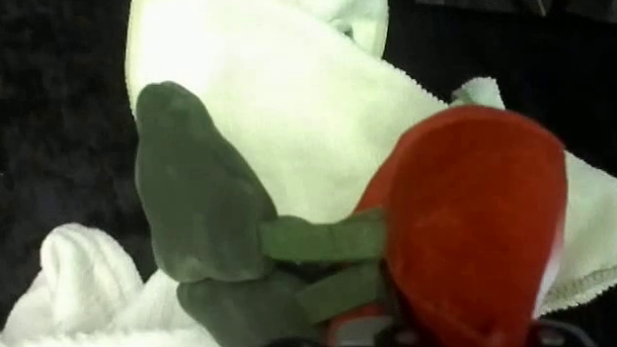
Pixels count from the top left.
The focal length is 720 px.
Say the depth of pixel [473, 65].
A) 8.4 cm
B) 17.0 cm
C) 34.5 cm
C)
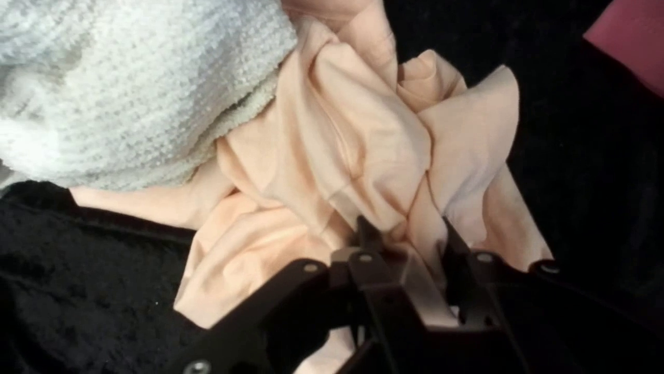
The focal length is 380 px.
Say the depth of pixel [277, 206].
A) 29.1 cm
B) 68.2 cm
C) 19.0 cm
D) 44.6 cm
C)
